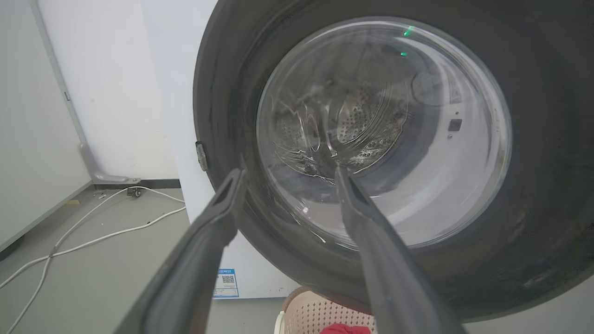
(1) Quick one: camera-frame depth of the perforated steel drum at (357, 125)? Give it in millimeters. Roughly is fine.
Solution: The camera is 451mm from the perforated steel drum at (357, 125).
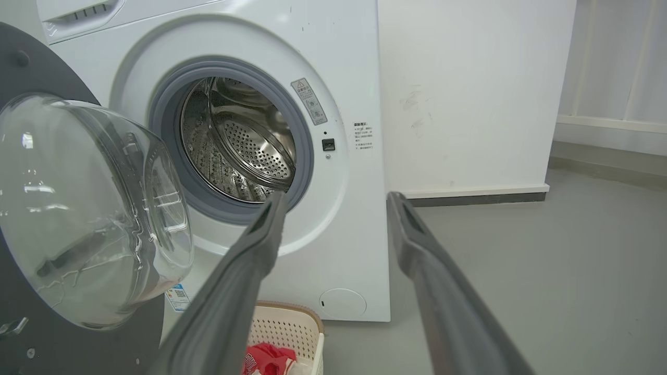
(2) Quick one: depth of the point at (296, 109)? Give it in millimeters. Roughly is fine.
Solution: The camera is 464mm from the point at (296, 109).
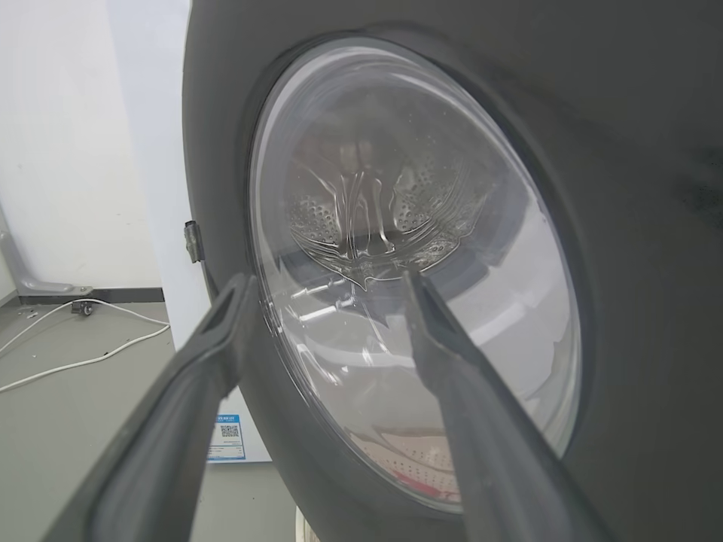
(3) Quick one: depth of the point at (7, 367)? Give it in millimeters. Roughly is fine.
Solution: The camera is 864mm from the point at (7, 367).
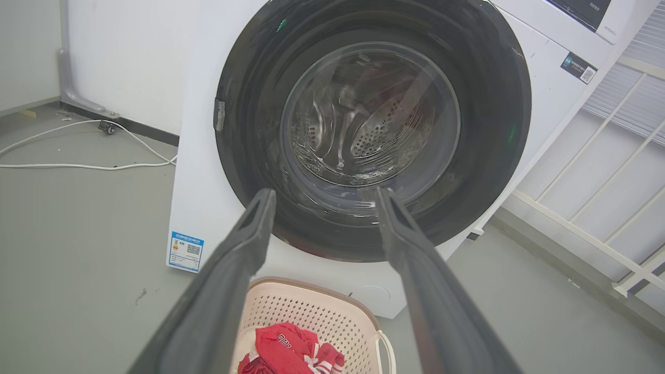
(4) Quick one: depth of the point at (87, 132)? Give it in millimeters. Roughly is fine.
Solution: The camera is 957mm from the point at (87, 132).
